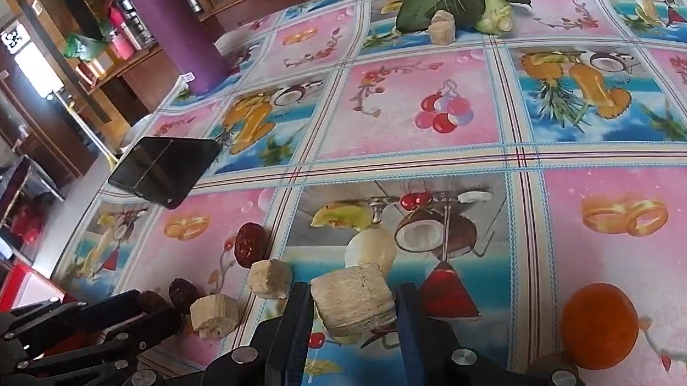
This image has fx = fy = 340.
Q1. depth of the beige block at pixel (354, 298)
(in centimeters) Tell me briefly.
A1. The distance from the camera to the beige block at pixel (354, 298) is 11.2 centimeters.

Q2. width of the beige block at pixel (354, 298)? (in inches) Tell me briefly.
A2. The beige block at pixel (354, 298) is roughly 1.0 inches across.

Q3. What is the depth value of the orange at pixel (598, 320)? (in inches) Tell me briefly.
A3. The depth of the orange at pixel (598, 320) is 3.4 inches.

